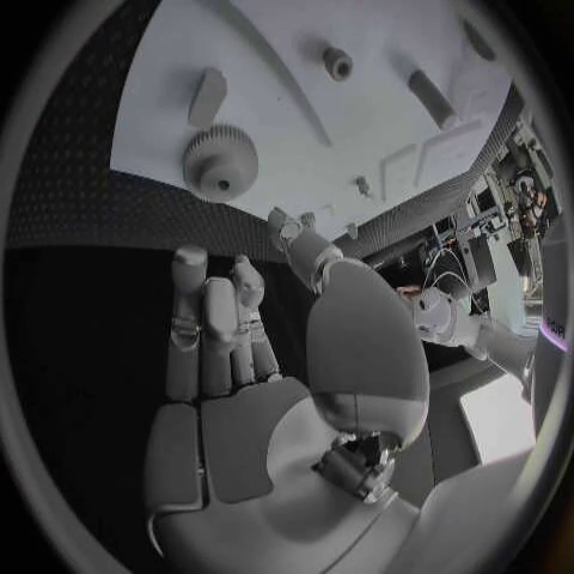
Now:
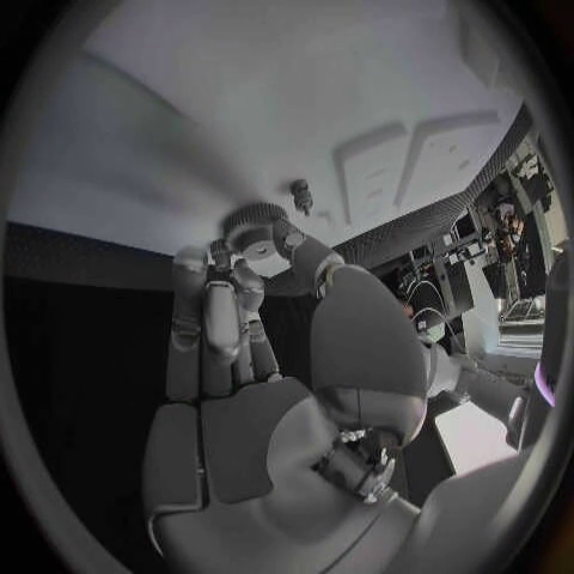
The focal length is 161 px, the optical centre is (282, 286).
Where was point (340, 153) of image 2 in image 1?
[383, 163]
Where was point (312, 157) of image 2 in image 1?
[370, 166]
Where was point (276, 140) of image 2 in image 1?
[356, 159]
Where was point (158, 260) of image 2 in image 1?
[257, 228]
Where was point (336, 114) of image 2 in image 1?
[384, 147]
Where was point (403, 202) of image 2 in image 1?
[420, 184]
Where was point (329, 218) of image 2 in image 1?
[372, 198]
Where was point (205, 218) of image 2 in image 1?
[306, 198]
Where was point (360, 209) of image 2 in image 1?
[392, 191]
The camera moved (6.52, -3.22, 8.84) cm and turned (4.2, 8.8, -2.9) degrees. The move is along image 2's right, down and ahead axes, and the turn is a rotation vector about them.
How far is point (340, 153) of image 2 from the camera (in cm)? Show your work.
Match in image 1: (383, 163)
Lens distortion: too large to triangulate
Estimated depth: about 8.9 cm
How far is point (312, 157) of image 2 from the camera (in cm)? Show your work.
Match in image 1: (370, 166)
Lens distortion: too large to triangulate
Estimated depth: about 8.9 cm
